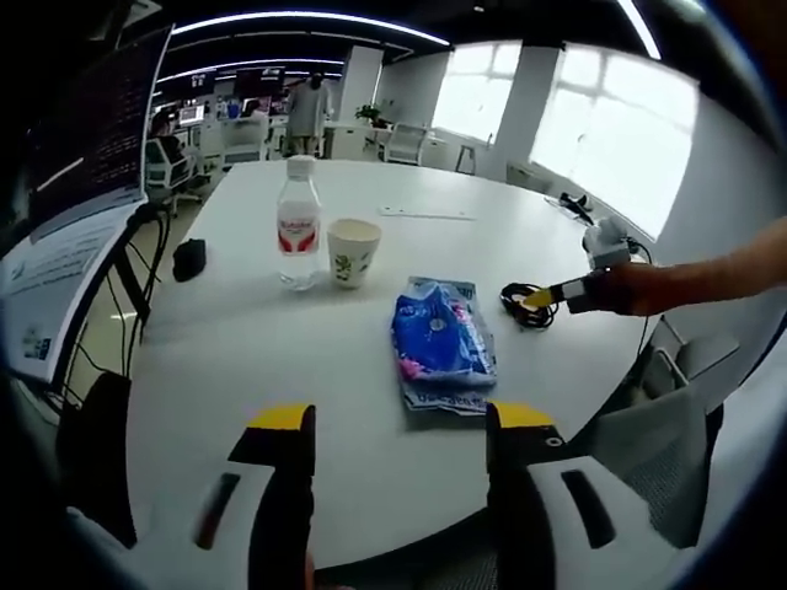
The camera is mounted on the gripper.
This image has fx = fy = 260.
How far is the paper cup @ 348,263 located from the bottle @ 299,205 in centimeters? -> 10
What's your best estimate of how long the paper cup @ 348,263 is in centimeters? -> 10
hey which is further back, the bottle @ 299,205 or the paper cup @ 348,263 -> paper cup
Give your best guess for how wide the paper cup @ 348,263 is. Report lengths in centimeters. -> 6
